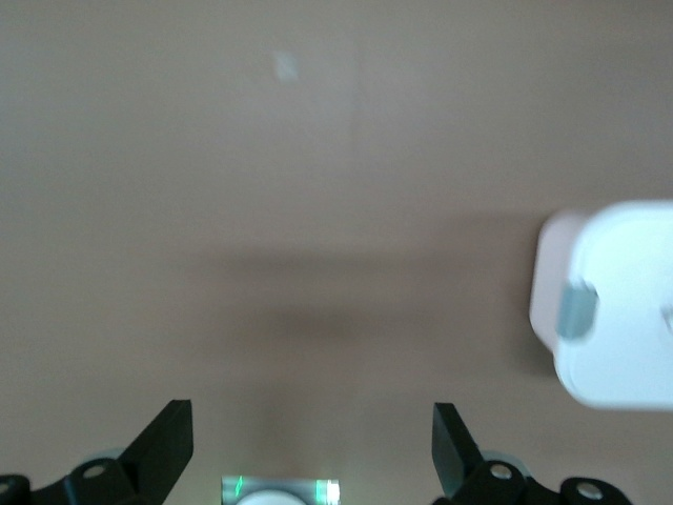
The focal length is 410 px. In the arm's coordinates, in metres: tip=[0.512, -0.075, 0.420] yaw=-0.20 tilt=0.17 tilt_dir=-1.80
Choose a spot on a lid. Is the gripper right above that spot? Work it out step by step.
Lid: pixel (613, 357)
Spot straight below the gripper: (333, 226)
Offset right in the image ≈ 0.313 m
Offset up in the image ≈ -0.125 m
Image right, in the arm's axes = (cos(yaw), sin(yaw)) = (cos(-0.20), sin(-0.20)) = (0.980, -0.199)
Image up, in the arm's axes = (-sin(yaw), cos(yaw)) = (0.199, 0.980)
Move = offset right * image right + offset up * image up = 0.313 * (0.980, -0.199) + (-0.125) * (0.199, 0.980) = (0.282, -0.185) m
Goal = tip + move = (0.512, -0.075) + (0.282, -0.185) = (0.794, -0.260) m
Distance to move = sqrt(0.282^2 + (-0.185)^2) = 0.337 m
Lined up (within 0.02 m)? 0.337 >= 0.02, so no
